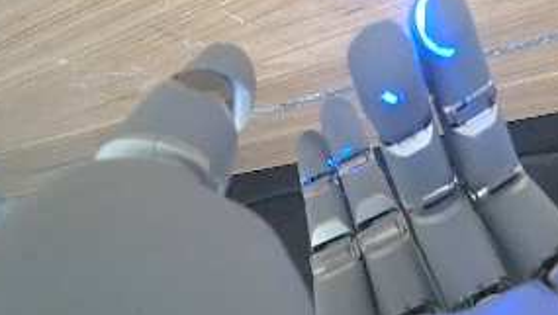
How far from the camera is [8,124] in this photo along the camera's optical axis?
581 mm

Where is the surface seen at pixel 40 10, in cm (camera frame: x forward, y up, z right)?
(35.0, 8.3, -14.4)

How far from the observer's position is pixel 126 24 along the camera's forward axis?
363mm

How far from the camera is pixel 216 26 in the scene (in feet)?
1.181

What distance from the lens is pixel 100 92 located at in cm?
49.2

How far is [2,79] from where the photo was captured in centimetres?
46.1

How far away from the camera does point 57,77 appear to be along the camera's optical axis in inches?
17.93

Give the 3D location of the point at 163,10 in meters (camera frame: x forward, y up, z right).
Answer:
(0.342, 0.088, -0.070)

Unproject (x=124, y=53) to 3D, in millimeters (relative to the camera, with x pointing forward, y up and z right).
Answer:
(406, 72, -113)

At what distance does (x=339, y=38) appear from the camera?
1.216ft

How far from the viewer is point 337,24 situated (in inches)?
13.75

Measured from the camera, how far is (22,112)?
21.36 inches
